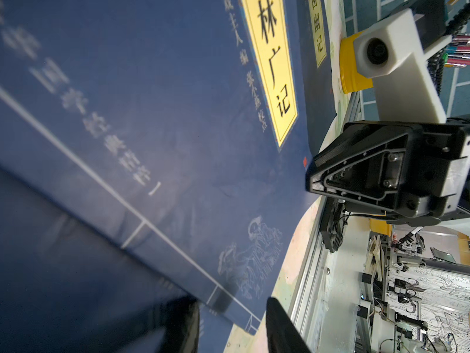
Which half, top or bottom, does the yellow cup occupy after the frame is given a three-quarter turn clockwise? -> top
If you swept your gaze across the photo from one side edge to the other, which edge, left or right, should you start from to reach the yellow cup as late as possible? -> left
